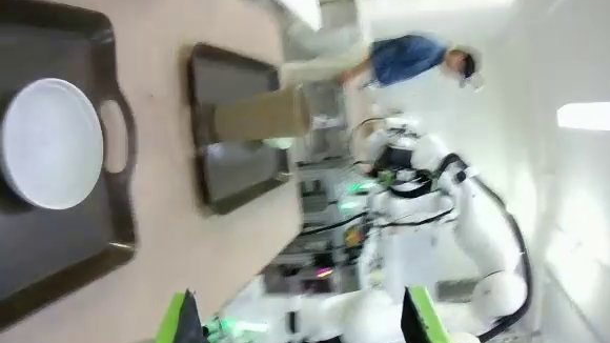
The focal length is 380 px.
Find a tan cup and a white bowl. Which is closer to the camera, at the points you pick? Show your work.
Tan cup: at (257, 115), depth ≈ 59.8 cm
White bowl: at (51, 144), depth ≈ 29.1 cm
Compare the depths: 29.1 < 59.8
Closer: white bowl
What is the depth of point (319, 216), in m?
2.550
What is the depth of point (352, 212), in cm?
251.8
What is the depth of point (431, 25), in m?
4.297
